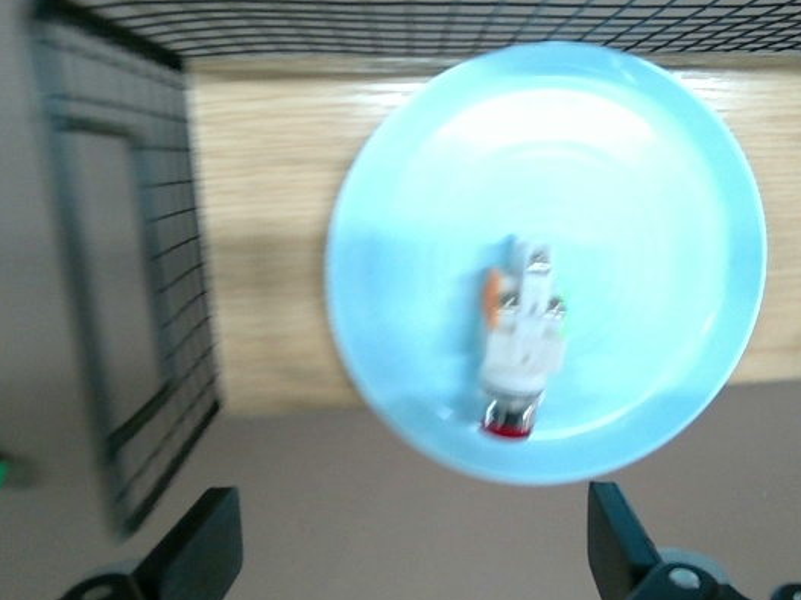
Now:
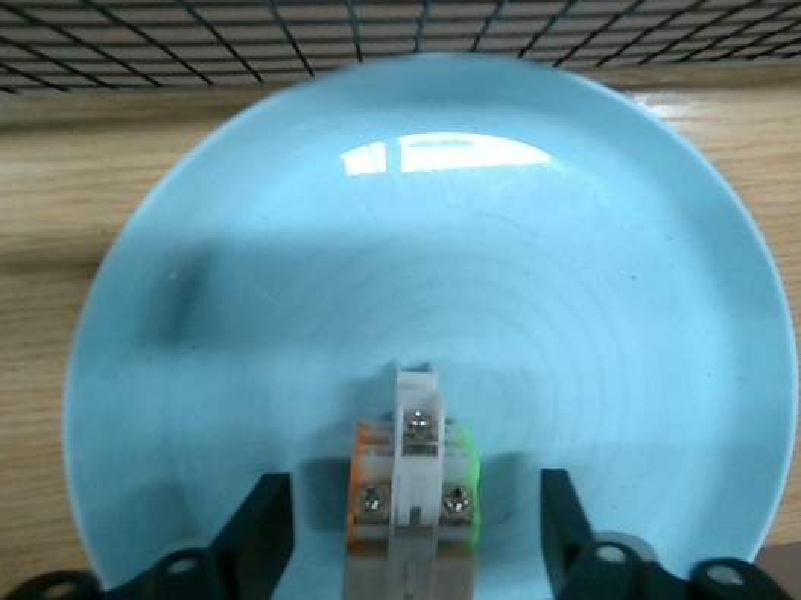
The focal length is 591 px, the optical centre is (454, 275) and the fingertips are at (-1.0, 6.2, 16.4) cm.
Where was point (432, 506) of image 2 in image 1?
[542, 306]
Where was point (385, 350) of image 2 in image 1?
[507, 226]
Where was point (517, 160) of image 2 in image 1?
[598, 110]
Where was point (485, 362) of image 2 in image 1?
[570, 238]
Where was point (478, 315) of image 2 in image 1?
[568, 207]
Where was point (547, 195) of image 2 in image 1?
[616, 133]
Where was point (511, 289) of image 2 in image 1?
[591, 193]
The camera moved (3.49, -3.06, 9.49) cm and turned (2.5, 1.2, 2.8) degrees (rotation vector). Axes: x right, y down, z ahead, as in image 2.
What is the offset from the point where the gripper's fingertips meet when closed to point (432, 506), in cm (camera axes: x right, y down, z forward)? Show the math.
Same point in image 1: (542, 306)
Lens distortion: small
With the camera's turn undone = (542, 306) rotated by (-2.5, -1.2, -2.8) degrees = (532, 328)
Parallax in y = 328 - 506 = -178 px
Pixels from centre = 328 - 275 = 53 px
Depth = (focal length * move down - pixels from centre * move ahead) / parallax = (591 * (-3.06) - 53 * 9.49) / (-178) = (-1808.46 - 502.97) / (-178) = -2311.43 / (-178) = 13.0 cm
Right of the camera = (x - centre x) * depth / focal length = (432 - 454) * 13.0 / 591 = -0.5 cm
Down from the camera = (y - centre y) * depth / focal length = (506 - 275) * 13.0 / 591 = 5.1 cm
Offset = (right, down, depth) - fingertips = (-0.5, 5.1, 13.0) - (-1.0, 6.2, 16.4) = (0.5, -1.1, -3.4) cm
Between the fingers? maybe
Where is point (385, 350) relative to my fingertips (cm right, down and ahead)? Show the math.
Same point in image 1: (507, 226)
Lens distortion: small
With the camera's turn undone = (507, 226) rotated by (-2.5, -1.2, -2.8) degrees = (493, 250)
Parallax in x = 493 - 385 = 108 px
Pixels from centre = 493 - 454 = 39 px
Depth = (focal length * move right - pixels from centre * move ahead) / parallax = (591 * 3.49 - 39 * 9.49) / 108 = (2062.59 - 370.11) / 108 = 1692.48 / 108 = 15.7 cm
Right of the camera = (x - centre x) * depth / focal length = (385 - 454) * 15.7 / 591 = -1.8 cm
Down from the camera = (y - centre y) * depth / focal length = (350 - 275) * 15.7 / 591 = 2.0 cm
Offset = (right, down, depth) - fingertips = (-1.8, 2.0, 15.7) - (-1.0, 6.2, 16.4) = (-0.8, -4.2, -0.7) cm
Between the fingers? no
